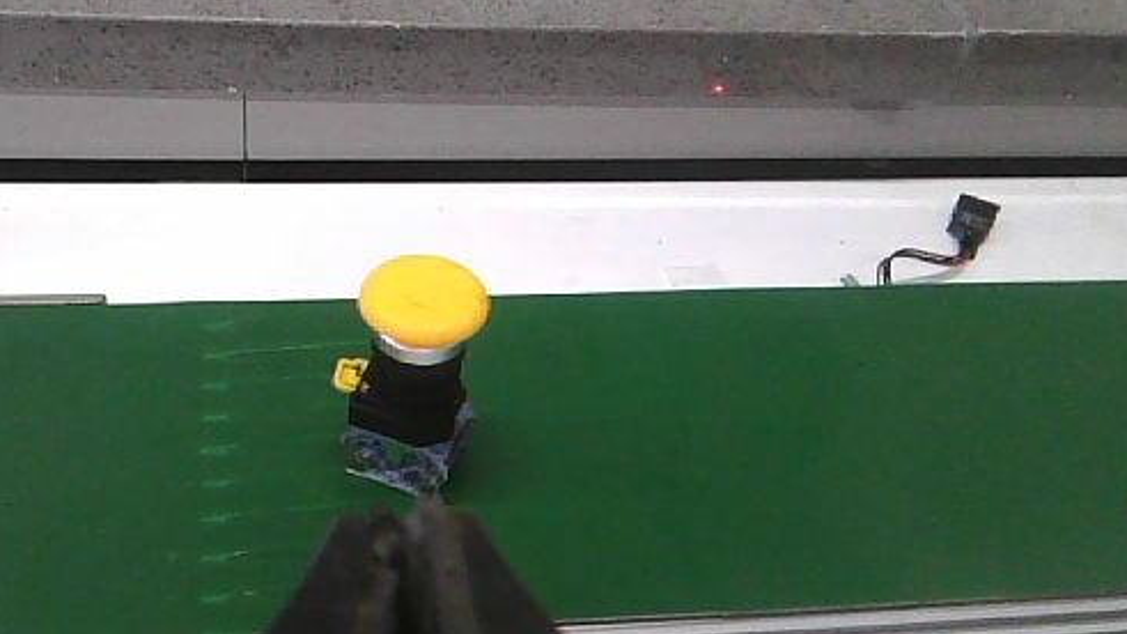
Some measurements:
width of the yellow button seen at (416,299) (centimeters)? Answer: 3.8 centimeters
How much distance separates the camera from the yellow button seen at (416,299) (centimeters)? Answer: 32.8 centimeters
